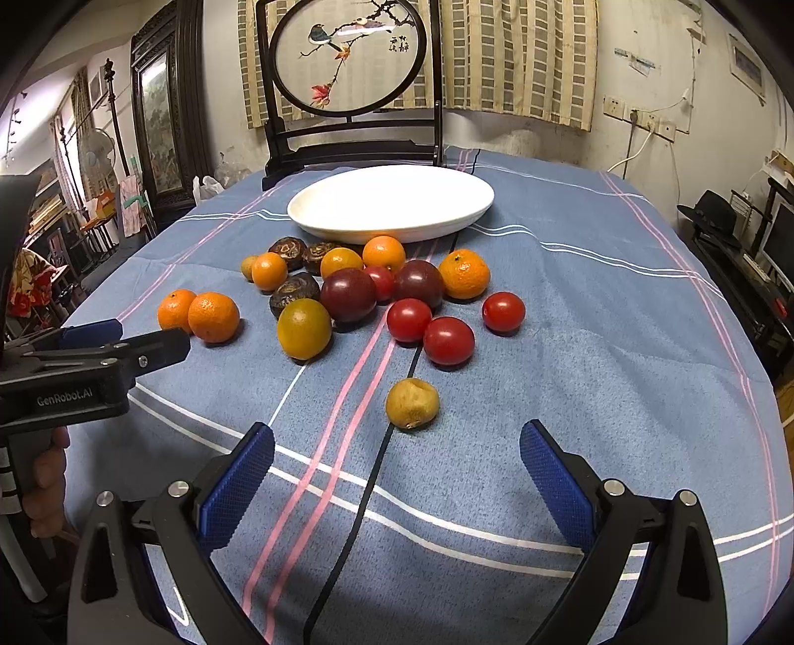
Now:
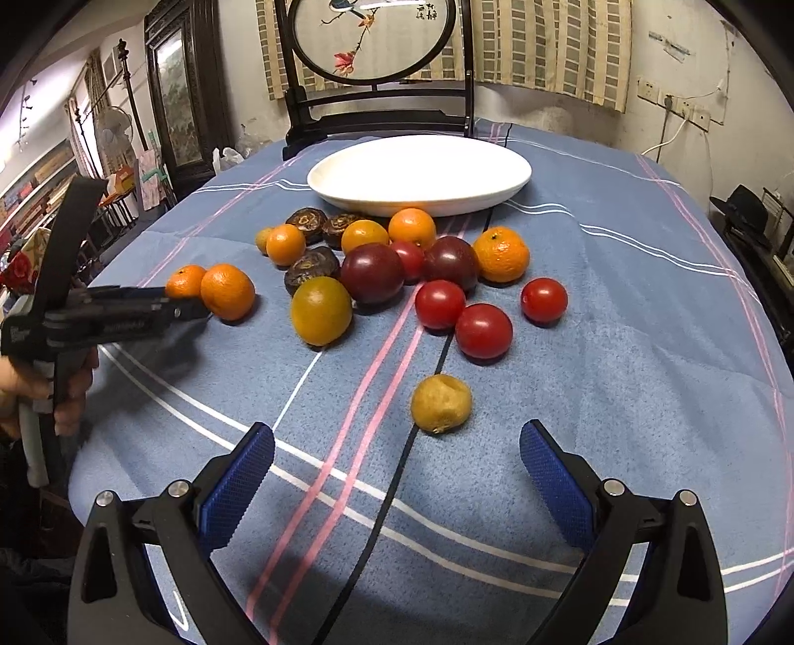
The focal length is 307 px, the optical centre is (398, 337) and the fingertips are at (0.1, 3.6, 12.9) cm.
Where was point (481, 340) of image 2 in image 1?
[446, 349]
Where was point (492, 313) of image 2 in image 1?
[455, 325]
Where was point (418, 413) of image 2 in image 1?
[391, 412]
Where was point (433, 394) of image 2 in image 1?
[404, 394]
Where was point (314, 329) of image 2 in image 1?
[299, 345]
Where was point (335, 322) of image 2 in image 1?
[317, 338]
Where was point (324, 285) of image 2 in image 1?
[307, 305]
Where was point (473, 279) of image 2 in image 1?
[439, 297]
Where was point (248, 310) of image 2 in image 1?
[235, 332]
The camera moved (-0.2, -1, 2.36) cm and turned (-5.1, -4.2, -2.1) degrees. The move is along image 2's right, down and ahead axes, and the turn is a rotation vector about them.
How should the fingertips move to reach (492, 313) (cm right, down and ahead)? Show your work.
Same point in image 1: (455, 325)
Lens distortion: too large to triangulate
Depth by eye ≈ 16.0 cm
Right of the camera = (x − centre x) × depth ÷ focal length = (492 − 398) × 16.0 ÷ 307 = 4.9 cm
Down from the camera = (y − centre y) × depth ÷ focal length = (313 − 337) × 16.0 ÷ 307 = -1.3 cm
From the fingertips = (right, down, depth) − fingertips = (4.9, -1.3, 16.0) − (0.1, 3.6, 12.9) = (4.8, -4.9, 3.1) cm
Between the fingers? no
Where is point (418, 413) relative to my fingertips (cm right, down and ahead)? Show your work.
Same point in image 1: (391, 412)
Lens distortion: small
Without the rotation = (391, 412) rotated by (5.1, 4.2, 2.1) degrees = (411, 384)
Parallax in y = 384 − 413 = -29 px
Pixels from centre = 384 − 337 = 47 px
Depth = (focal length × move down − pixels from centre × move ahead) ÷ parallax = (307 × (-1) − 47 × 2.36) ÷ (-29) = (-307 − 110.92) ÷ (-29) = -417.92 ÷ (-29) = 14.4 cm
Right of the camera = (x − centre x) × depth ÷ focal length = (418 − 398) × 14.4 ÷ 307 = 0.9 cm
Down from the camera = (y − centre y) × depth ÷ focal length = (413 − 337) × 14.4 ÷ 307 = 3.6 cm
From the fingertips = (right, down, depth) − fingertips = (0.9, 3.6, 14.4) − (0.1, 3.6, 12.9) = (0.8, 0.0, 1.5) cm
Between the fingers? maybe
